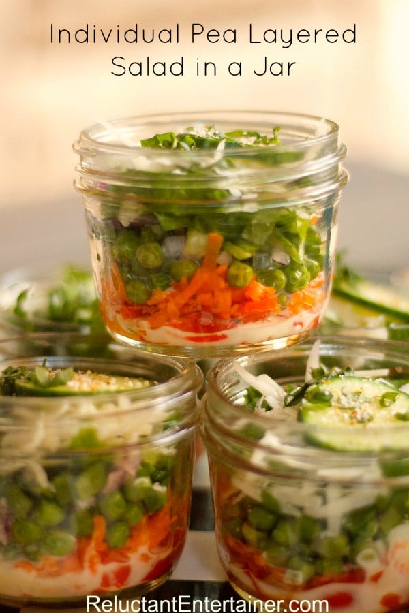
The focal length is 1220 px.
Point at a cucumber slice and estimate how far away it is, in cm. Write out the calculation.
Pixel: (82, 385)
Opposite edges: (16, 389), (149, 382)
Span in pixels = √((149 − 16)² + (389 − 382)²) = 133 px
True span ≈ 4.2 cm
Distance = focal length × true span / span in pixels = 1220 × 4.2 / 133 = 38.5 cm
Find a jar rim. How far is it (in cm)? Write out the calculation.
Pixel: (198, 118)
Opposite edges: (80, 136), (337, 126)
Span in pixels = √((337 − 80)² + (136 − 126)²) = 257 px
True span ≈ 8.9 cm
Distance = focal length × true span / span in pixels = 1220 × 8.9 / 257 = 42.2 cm
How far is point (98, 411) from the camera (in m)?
0.36
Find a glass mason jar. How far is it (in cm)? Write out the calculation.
Pixel: (211, 227)
Opposite edges: (88, 236), (336, 217)
Span in pixels = √((336 − 88)² + (236 − 217)²) = 249 px
True span ≈ 7.7 cm
Distance = focal length × true span / span in pixels = 1220 × 7.7 / 249 = 37.7 cm
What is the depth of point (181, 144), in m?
0.38
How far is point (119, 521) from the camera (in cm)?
36.5
